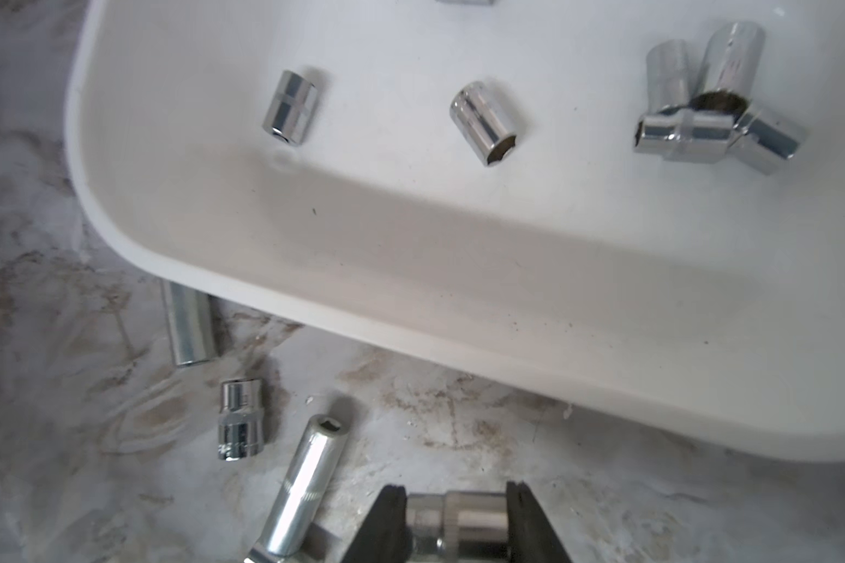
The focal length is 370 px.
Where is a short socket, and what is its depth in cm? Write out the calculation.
Position in the image: (288, 115)
Opposite edges: (280, 138), (303, 77)
Size in pixels = √((303 − 280)² + (138 − 77)²) = 65 px
Physical size ≈ 2.7 cm
Depth = focal length × physical size / size in pixels = 370 × 2.7 / 65 = 15.4 cm
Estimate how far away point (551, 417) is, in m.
0.146
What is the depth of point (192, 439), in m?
0.169
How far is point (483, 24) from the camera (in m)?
0.160
